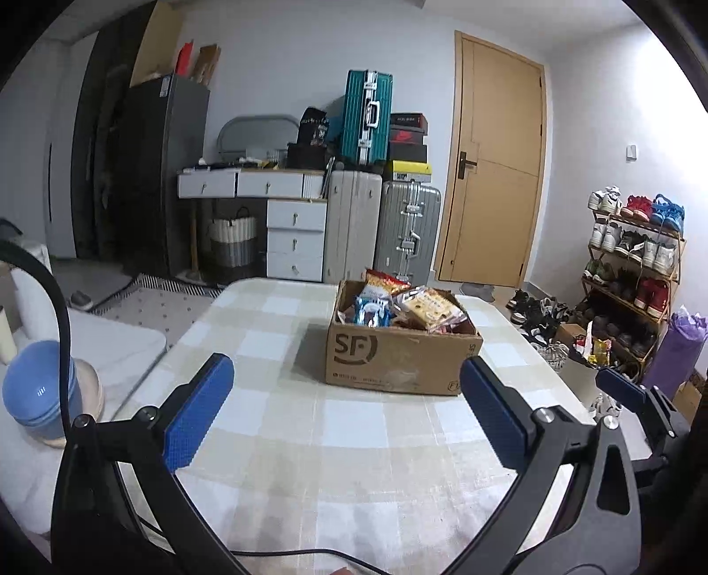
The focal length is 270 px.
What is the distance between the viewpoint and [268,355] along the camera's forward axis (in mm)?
396

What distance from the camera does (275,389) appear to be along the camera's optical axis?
32.8cm

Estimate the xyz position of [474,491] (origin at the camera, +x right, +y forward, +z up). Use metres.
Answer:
(0.132, 0.192, -0.220)

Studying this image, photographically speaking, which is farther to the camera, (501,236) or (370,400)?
(501,236)

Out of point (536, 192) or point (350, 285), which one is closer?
point (350, 285)

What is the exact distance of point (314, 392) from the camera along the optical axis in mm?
333

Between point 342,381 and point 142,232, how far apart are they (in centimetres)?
181.1

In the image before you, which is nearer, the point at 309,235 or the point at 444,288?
the point at 309,235

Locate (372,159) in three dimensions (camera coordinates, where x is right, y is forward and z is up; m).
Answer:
(0.146, 1.427, 0.663)

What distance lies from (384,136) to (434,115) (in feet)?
2.18

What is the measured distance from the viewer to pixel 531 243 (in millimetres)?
2016

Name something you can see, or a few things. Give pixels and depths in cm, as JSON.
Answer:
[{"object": "cardboard box", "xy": [400, 356], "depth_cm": 30.8}]

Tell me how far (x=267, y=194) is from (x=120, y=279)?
1309 millimetres

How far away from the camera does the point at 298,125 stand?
1627mm

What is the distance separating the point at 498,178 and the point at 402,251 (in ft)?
3.81

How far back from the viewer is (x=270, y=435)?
257 mm

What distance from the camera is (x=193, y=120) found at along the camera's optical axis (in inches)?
58.99

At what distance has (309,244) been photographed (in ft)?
5.06
